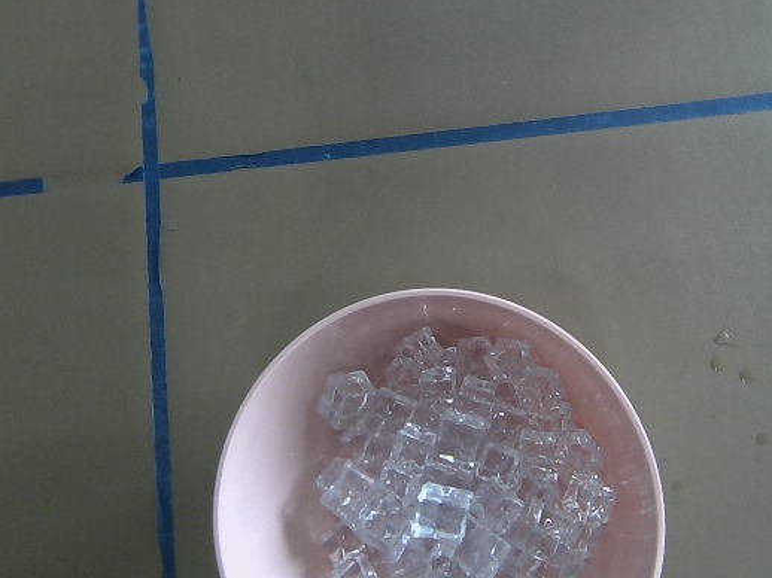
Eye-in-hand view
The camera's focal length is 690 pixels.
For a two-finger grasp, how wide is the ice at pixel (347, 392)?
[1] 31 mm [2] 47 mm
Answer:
[1]
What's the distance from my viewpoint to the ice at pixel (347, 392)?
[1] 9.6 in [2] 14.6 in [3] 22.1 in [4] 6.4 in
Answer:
[2]
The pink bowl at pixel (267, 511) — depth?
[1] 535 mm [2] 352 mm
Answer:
[2]
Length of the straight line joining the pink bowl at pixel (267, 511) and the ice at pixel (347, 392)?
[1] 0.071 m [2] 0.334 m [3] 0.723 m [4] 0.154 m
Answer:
[1]
